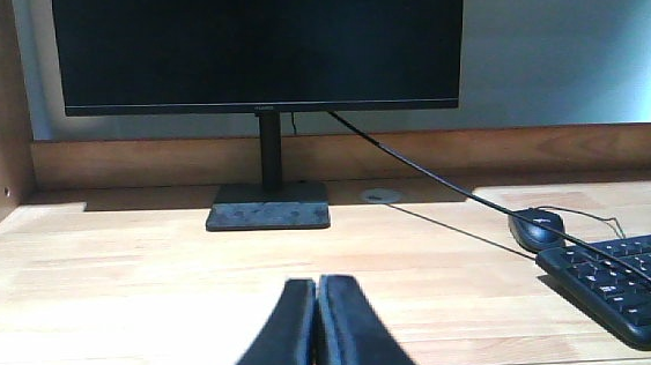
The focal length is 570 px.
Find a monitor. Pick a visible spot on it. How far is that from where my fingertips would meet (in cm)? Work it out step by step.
Where the fingertips would meet: pixel (321, 315), depth ≈ 12.0 cm
Monitor: pixel (261, 15), depth ≈ 78.5 cm
Forward = object depth - fingertip depth = 78.5 - 12.0 = 66.5 cm
Right of the fingertips ≈ -8.1 cm
Down from the fingertips ≈ -24.9 cm
Distance = sqrt(forward^2 + right^2 + down^2) = sqrt(66.5^2 + (-8.1)^2 + (-24.9)^2) = 71.5 cm
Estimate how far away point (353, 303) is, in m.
0.10
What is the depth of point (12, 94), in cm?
87.5
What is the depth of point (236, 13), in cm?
78.2
